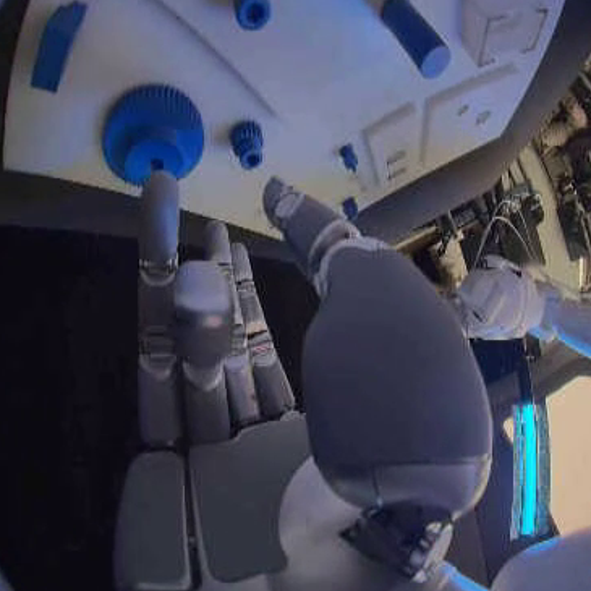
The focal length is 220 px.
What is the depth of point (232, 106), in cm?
11.4
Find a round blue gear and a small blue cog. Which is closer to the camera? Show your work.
Round blue gear: at (156, 133), depth ≈ 9.0 cm
Small blue cog: at (248, 143), depth ≈ 13.0 cm
Compare the depths: 9.0 < 13.0
Closer: round blue gear
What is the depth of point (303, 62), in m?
0.099
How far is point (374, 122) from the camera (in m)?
0.167
